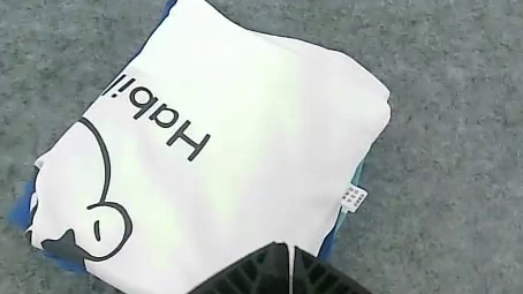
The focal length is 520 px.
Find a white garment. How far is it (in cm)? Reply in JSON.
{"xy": [233, 134], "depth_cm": 27.9}
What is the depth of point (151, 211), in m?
0.25
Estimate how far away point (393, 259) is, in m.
0.37
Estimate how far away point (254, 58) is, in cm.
29.2
